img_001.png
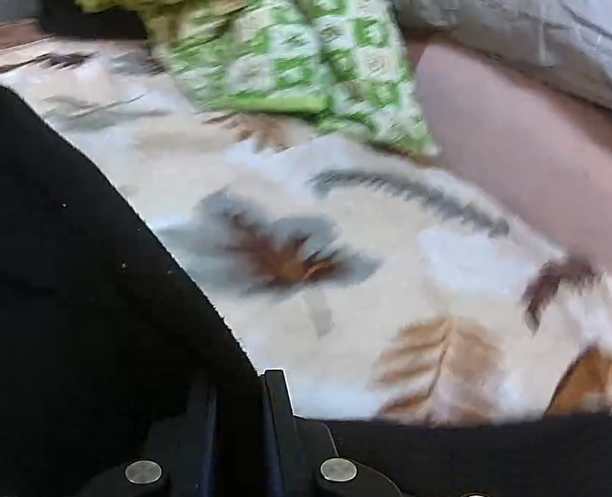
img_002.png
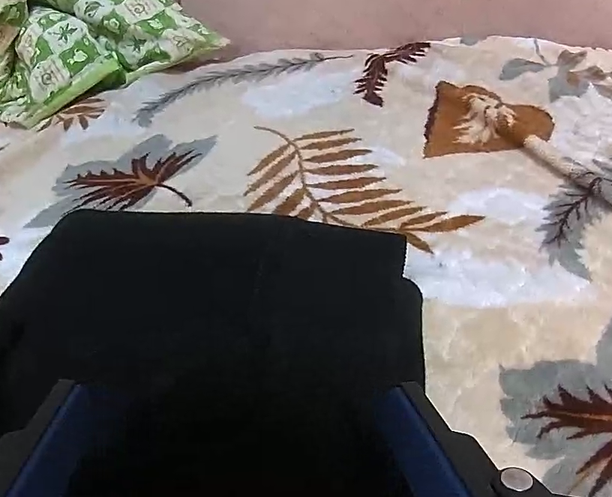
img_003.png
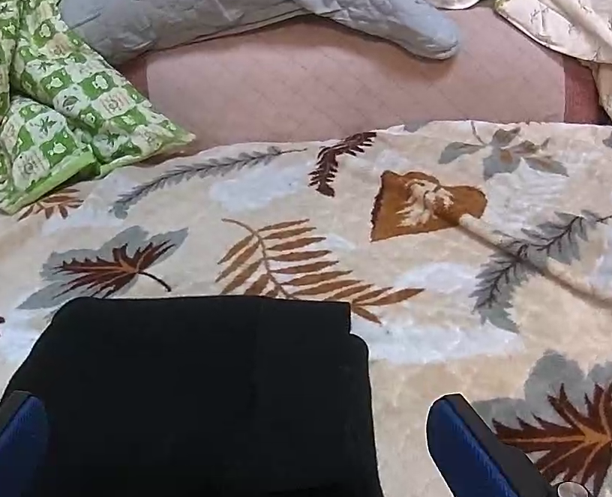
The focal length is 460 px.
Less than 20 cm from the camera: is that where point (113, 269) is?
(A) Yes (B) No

(B)

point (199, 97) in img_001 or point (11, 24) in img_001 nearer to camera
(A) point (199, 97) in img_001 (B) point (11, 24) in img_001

(A)

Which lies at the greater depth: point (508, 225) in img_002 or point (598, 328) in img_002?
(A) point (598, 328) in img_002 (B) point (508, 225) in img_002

(B)

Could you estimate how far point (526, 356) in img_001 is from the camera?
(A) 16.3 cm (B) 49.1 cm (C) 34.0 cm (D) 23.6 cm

(C)

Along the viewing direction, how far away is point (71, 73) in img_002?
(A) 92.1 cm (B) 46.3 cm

(B)

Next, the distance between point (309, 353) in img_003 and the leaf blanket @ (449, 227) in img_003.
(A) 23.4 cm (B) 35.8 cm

(A)

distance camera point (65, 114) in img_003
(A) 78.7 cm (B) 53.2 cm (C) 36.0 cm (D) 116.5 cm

(B)

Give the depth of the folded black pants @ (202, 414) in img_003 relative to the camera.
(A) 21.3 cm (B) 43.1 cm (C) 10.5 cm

(A)

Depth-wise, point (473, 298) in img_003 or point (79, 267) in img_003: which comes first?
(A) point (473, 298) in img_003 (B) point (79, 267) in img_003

(A)

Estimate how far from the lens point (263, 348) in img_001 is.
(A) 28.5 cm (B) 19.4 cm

(A)

